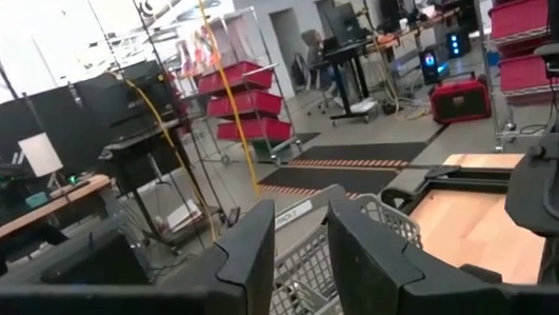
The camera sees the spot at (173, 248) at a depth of nine feet.
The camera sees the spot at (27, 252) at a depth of seven feet.
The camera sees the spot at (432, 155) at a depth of nine feet.
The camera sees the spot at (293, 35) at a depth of sixteen feet.
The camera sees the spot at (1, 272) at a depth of seven feet.
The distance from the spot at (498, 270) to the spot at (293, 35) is sixteen feet.
